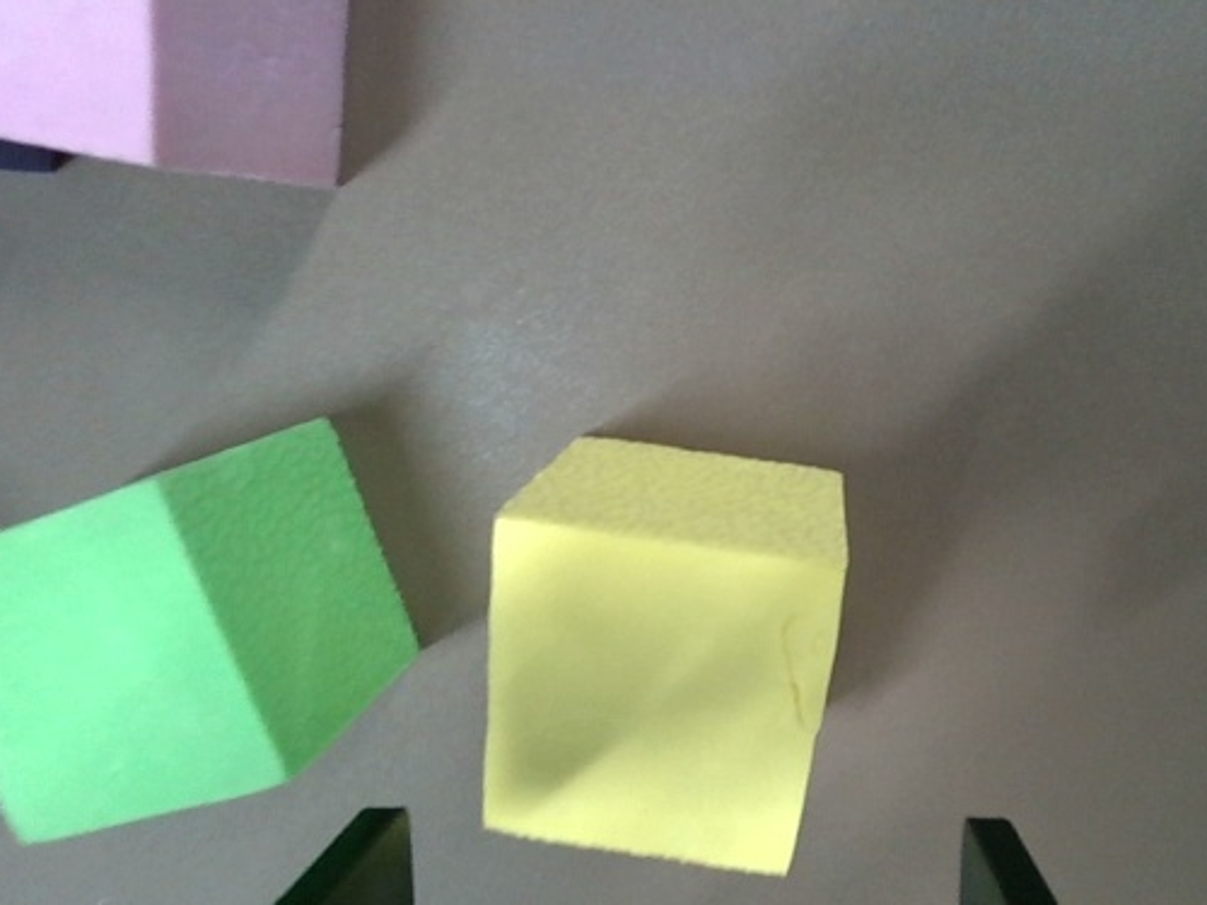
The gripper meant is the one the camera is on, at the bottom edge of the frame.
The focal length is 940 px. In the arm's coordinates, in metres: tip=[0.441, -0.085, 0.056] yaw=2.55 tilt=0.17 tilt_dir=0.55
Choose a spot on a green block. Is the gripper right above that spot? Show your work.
Green block: at (177, 633)
Going straight down, the gripper lands at: (693, 835)
Error right in the image ~ -0.092 m
Error up in the image ~ 0.040 m
Image right, in the arm's axes = (cos(yaw), sin(yaw)) = (cos(2.55), sin(2.55)) = (-0.830, 0.558)
Image up, in the arm's axes = (-sin(yaw), cos(yaw)) = (-0.558, -0.830)
Move = error right * image right + error up * image up = -0.092 * (-0.830, 0.558) + 0.040 * (-0.558, -0.830) = (0.054, -0.085) m
Target = tip + move = (0.441, -0.085) + (0.054, -0.085) = (0.495, -0.170) m
Distance to move = sqrt(0.054**2 + (-0.085)**2) = 0.101 m
Lined up (within 0.02 m)? 0.101 >= 0.02, so no
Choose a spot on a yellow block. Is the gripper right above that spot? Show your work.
Yellow block: at (667, 582)
Going straight down, the gripper lands at: (693, 835)
Error right in the image ~ -0.002 m
Error up in the image ~ 0.050 m
Image right, in the arm's axes = (cos(yaw), sin(yaw)) = (cos(2.55), sin(2.55)) = (-0.830, 0.558)
Image up, in the arm's axes = (-sin(yaw), cos(yaw)) = (-0.558, -0.830)
Move = error right * image right + error up * image up = -0.002 * (-0.830, 0.558) + 0.050 * (-0.558, -0.830) = (-0.026, -0.043) m
Target = tip + move = (0.441, -0.085) + (-0.026, -0.043) = (0.415, -0.128) m
Distance to move = sqrt((-0.026)**2 + (-0.043)**2) = 0.050 m
Lined up (within 0.02 m)? 0.050 >= 0.02, so no
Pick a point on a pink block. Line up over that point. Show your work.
Pink block: at (155, 42)
Going straight down, the gripper lands at: (693, 835)
Error right in the image ~ -0.077 m
Error up in the image ~ 0.136 m
Image right, in the arm's axes = (cos(yaw), sin(yaw)) = (cos(2.55), sin(2.55)) = (-0.830, 0.558)
Image up, in the arm's axes = (-sin(yaw), cos(yaw)) = (-0.558, -0.830)
Move = error right * image right + error up * image up = -0.077 * (-0.830, 0.558) + 0.136 * (-0.558, -0.830) = (-0.012, -0.156) m
Target = tip + move = (0.441, -0.085) + (-0.012, -0.156) = (0.429, -0.241) m
Distance to move = sqrt((-0.012)**2 + (-0.156)**2) = 0.156 m
Lined up before moving (within 0.02 m)? 0.156 >= 0.02, so no
